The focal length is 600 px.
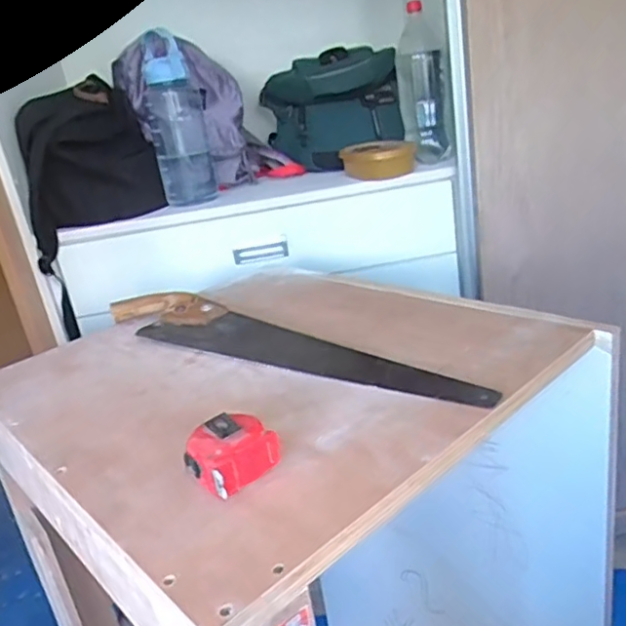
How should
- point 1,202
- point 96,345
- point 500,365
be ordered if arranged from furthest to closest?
point 1,202 → point 96,345 → point 500,365

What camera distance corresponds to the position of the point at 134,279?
1.17 metres

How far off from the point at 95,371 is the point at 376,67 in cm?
87.2

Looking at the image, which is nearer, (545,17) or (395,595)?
(545,17)

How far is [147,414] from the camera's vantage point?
23.35 inches

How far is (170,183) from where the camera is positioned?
1196 mm

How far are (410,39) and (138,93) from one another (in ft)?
1.83

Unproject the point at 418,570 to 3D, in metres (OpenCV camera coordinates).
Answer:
(0.176, 0.428, 1.000)

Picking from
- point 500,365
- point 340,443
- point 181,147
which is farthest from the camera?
point 181,147

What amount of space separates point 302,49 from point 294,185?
441mm

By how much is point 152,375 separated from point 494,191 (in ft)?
2.36

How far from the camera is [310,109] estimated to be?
50.45 inches

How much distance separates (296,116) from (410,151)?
29.3cm

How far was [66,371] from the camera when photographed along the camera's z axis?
0.72m

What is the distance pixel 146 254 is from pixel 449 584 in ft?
2.59

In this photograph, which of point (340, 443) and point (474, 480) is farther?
point (474, 480)

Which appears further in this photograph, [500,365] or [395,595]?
[395,595]

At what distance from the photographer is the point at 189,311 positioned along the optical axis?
0.81 metres

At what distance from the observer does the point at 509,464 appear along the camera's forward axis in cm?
77.1

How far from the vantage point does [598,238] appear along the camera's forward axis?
1205 millimetres

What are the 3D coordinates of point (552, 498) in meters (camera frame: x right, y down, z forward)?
(0.295, 0.229, 0.742)

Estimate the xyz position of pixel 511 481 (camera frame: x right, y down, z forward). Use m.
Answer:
(0.256, 0.217, 0.776)

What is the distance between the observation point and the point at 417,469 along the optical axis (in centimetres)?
45.6
